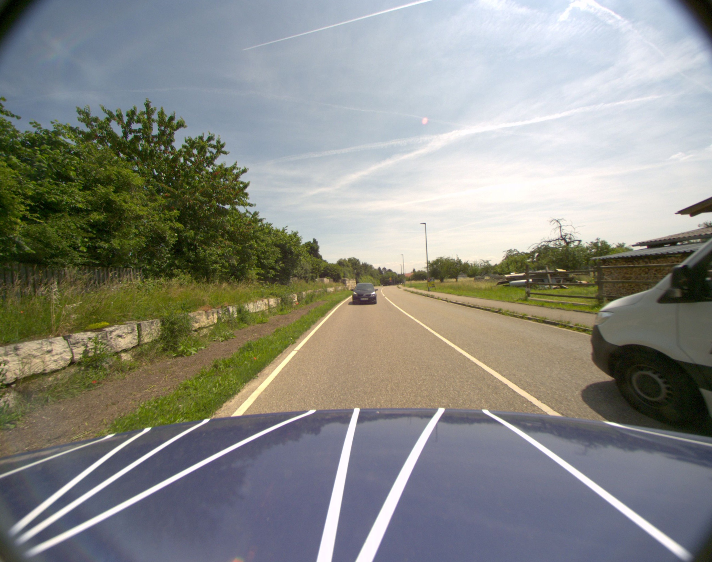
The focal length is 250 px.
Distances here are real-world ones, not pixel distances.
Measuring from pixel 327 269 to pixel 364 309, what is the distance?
35345 millimetres

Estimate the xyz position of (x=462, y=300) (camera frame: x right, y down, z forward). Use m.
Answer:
(7.06, 1.11, 16.76)

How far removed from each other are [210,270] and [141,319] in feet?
15.3

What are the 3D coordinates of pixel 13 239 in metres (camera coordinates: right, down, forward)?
(-7.04, -0.90, 5.12)

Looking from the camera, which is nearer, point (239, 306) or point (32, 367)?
point (32, 367)

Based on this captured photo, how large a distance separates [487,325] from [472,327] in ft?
2.68

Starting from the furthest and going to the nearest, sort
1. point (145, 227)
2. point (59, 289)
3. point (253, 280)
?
point (253, 280) → point (145, 227) → point (59, 289)

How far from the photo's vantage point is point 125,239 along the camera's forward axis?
24.4 feet

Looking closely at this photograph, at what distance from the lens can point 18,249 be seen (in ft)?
15.8

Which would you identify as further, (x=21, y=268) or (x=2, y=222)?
(x=21, y=268)

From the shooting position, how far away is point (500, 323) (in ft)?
29.8

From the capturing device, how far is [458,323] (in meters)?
9.27

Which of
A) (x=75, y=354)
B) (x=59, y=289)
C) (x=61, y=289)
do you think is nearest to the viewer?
(x=75, y=354)

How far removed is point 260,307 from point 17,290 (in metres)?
7.26

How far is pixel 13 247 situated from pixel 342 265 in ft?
176

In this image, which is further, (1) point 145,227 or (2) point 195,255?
(2) point 195,255

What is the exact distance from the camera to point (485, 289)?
22290 mm

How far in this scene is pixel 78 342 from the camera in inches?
178

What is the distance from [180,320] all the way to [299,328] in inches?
132

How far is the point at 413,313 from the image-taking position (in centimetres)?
1254

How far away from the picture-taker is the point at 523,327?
819 cm

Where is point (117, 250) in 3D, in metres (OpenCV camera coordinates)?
(-6.71, -0.94, 7.00)

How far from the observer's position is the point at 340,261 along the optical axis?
193 feet
